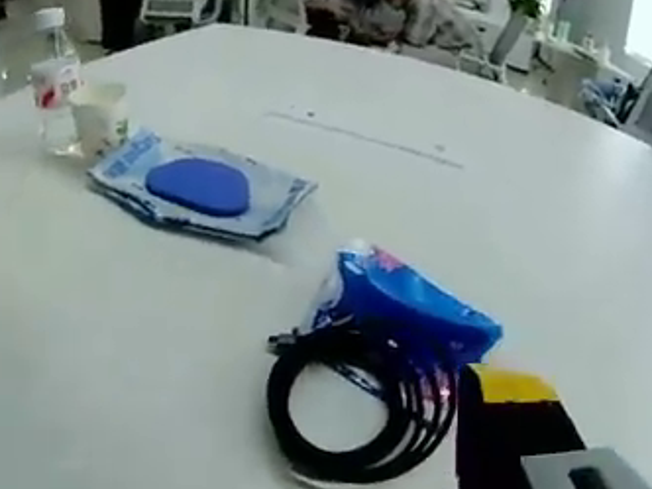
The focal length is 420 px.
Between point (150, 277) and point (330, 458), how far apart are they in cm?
19.2

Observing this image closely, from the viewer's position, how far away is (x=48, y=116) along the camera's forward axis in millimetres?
377

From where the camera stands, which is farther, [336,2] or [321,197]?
[336,2]

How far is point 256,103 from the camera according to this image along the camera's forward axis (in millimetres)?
612

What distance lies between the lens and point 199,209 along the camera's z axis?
0.367 meters

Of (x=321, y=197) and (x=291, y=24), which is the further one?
(x=291, y=24)

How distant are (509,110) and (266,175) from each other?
2.128 feet

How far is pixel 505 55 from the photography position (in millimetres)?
2349

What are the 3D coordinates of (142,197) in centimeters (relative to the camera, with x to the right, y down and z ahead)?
(-17.3, -4.4, 36.5)

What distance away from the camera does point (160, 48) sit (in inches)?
33.08

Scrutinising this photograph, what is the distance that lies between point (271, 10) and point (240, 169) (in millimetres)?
2614

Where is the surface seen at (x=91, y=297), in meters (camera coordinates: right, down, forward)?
(-0.171, 0.044, 0.271)

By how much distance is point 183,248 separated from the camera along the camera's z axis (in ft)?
1.099

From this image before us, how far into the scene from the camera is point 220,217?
367 millimetres

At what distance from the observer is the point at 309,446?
21.2 centimetres

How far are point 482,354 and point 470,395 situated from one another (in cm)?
17.8

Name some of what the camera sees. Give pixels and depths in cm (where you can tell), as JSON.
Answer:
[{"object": "black cable", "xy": [358, 405]}, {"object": "blue-lidded wipes pack", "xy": [203, 185], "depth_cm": 38.6}, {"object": "blue packet", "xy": [407, 307], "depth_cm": 27.7}]

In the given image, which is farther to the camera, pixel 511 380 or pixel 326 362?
pixel 326 362
